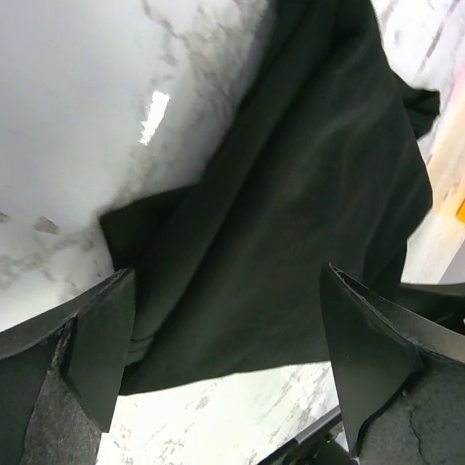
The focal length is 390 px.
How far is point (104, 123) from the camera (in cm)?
12.6
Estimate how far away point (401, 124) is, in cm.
21.5
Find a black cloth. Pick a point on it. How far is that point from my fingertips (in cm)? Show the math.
Where the fingertips would meet: at (226, 275), depth: about 14.9 cm
Black cloth: at (315, 180), depth: about 18.1 cm
Ahead = object depth - fingertip depth = 18.1 - 14.9 = 3.2 cm
Right of the fingertips: about 4.1 cm
Down from the fingertips: about -4.0 cm
Distance = sqrt(ahead^2 + right^2 + down^2) = sqrt(3.2^2 + 4.1^2 + (-4.0)^2) = 6.6 cm
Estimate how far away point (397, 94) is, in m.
0.20
